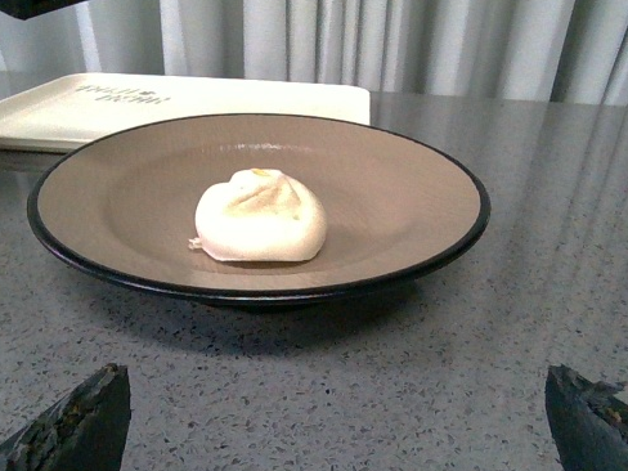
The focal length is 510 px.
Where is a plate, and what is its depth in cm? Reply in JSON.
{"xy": [111, 210], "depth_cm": 25.2}
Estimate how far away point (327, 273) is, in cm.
19.6
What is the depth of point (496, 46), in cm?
65.0
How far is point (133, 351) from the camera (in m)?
0.22
